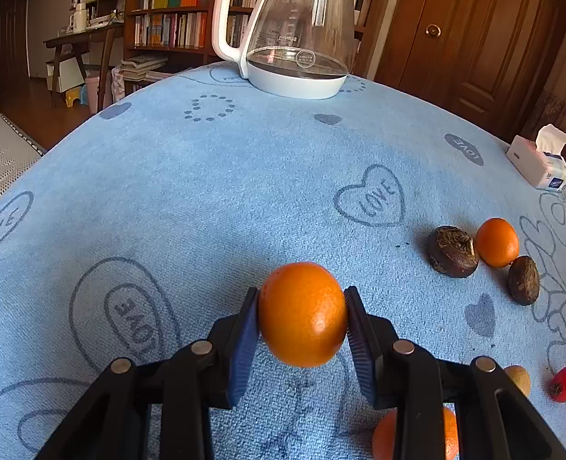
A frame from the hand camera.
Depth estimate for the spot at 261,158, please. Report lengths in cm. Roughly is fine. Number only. 22
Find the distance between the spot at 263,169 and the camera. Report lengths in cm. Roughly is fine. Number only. 21
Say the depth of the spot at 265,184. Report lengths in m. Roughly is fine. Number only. 0.20
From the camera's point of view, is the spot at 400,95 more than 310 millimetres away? Yes
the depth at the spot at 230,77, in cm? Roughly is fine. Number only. 34
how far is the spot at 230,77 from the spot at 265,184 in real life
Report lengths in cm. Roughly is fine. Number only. 24
